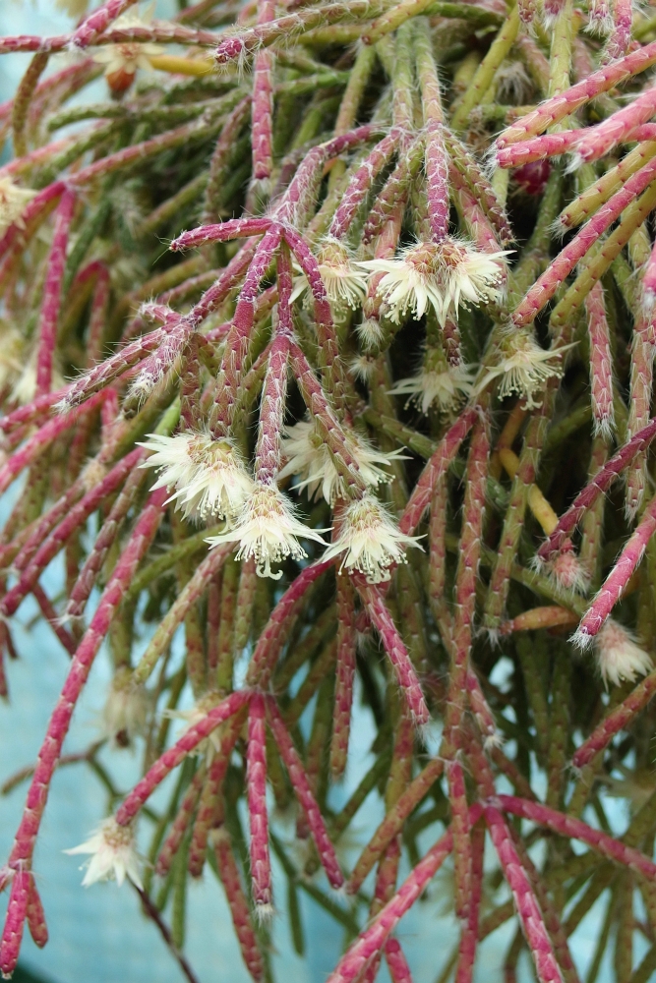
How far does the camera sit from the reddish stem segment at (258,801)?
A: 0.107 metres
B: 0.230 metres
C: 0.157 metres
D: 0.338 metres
D
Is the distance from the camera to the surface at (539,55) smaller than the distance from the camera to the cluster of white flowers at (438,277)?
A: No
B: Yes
A
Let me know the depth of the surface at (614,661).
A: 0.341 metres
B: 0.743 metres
A
